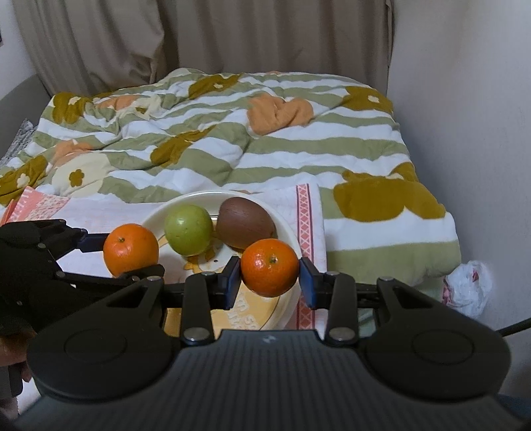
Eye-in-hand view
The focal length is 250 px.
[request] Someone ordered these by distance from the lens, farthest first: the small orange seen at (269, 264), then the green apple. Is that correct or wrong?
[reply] Wrong.
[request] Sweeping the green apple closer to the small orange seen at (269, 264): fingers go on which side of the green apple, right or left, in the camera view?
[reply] Left.
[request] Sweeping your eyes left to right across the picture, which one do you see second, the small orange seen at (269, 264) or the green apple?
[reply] The small orange.
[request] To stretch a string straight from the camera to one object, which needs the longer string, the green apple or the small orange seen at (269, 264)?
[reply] The green apple.
